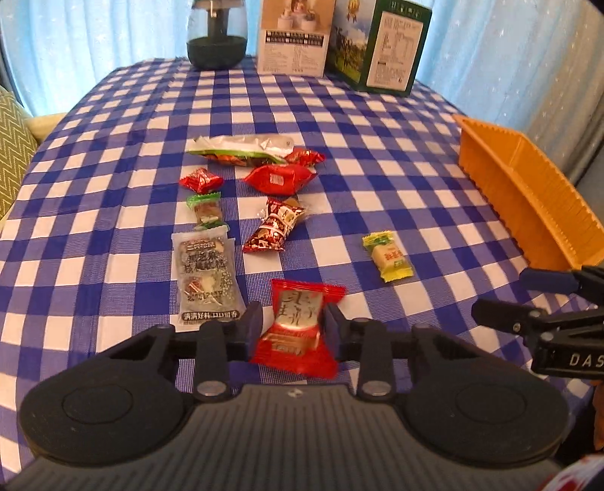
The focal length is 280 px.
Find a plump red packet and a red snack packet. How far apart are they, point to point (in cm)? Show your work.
Plump red packet: at (271, 179), depth ~ 24.7 cm
Red snack packet: at (202, 181), depth ~ 23.8 cm
Gap across the image ~ 6.1 cm
Depth gap = 24.7 - 23.8 = 0.9 cm
Straight-line distance = sqrt(gap across the image**2 + depth gap**2) = sqrt(6.1**2 + 0.9**2) = 6.2 cm
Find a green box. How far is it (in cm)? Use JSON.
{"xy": [378, 38], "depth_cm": 38.1}
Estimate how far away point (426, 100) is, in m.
0.509
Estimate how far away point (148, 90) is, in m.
0.395
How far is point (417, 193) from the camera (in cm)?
29.2
